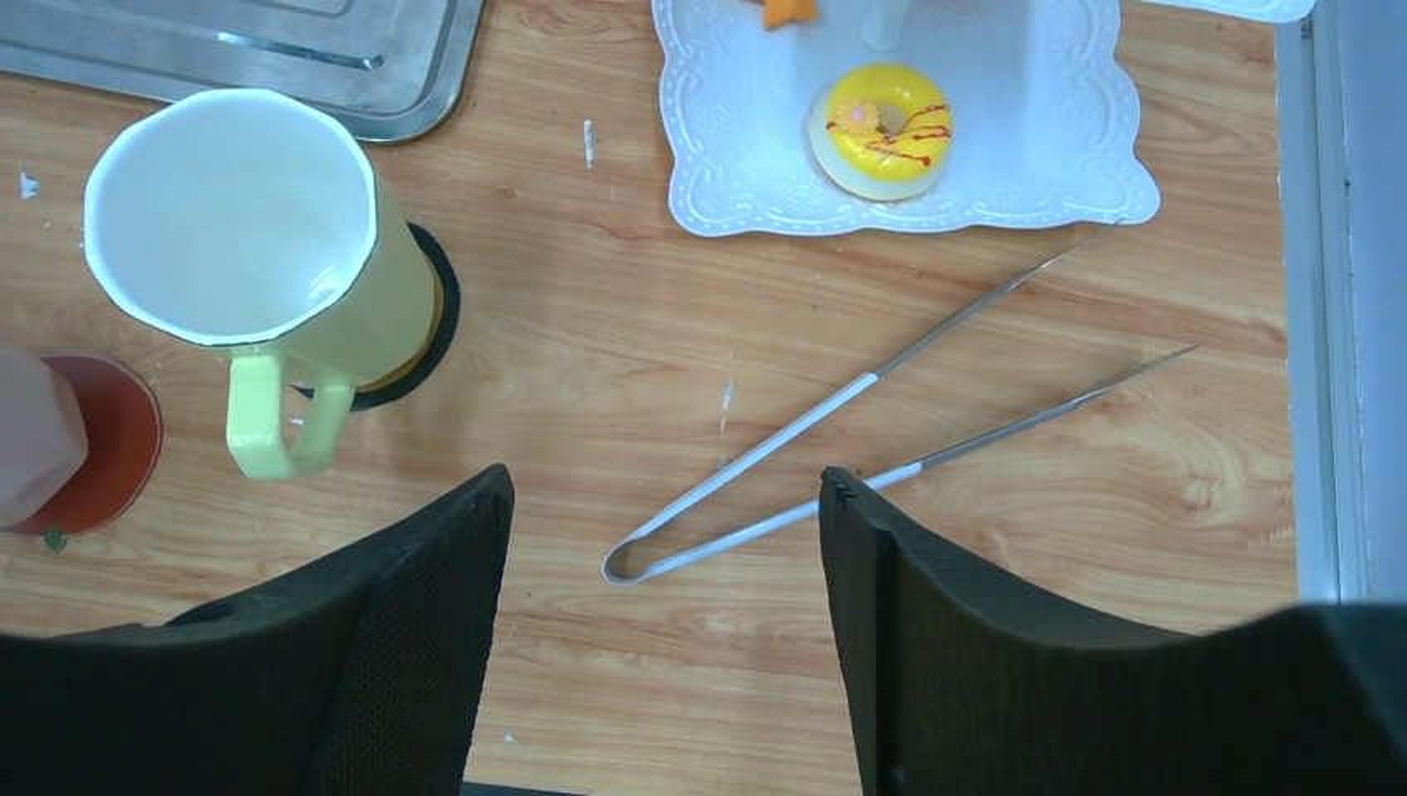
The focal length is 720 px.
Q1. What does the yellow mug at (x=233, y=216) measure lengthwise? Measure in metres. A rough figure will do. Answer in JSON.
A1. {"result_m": 0.14}

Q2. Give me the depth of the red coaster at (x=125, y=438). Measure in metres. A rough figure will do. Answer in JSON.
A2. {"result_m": 0.30}

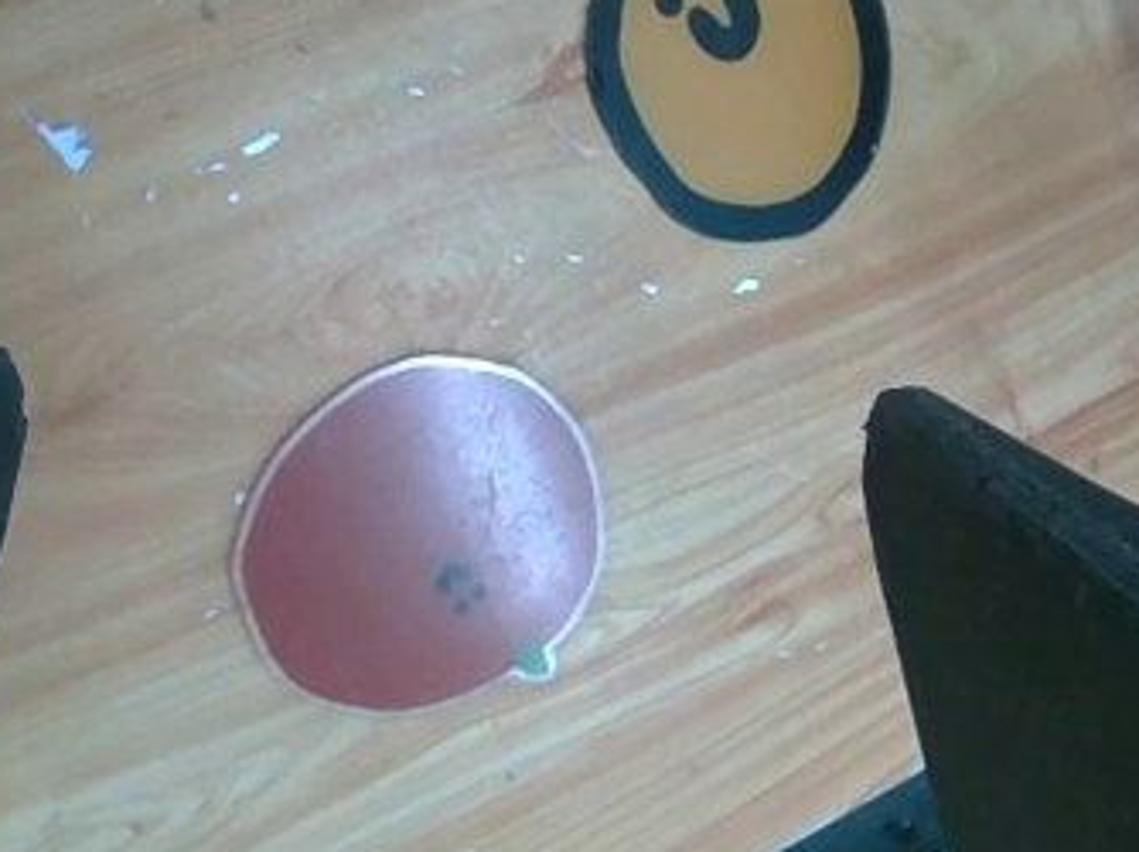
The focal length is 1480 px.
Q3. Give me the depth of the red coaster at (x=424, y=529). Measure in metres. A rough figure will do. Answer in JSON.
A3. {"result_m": 0.34}

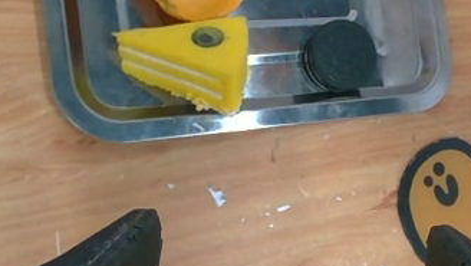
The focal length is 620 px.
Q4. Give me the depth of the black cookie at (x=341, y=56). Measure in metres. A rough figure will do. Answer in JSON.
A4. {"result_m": 0.39}

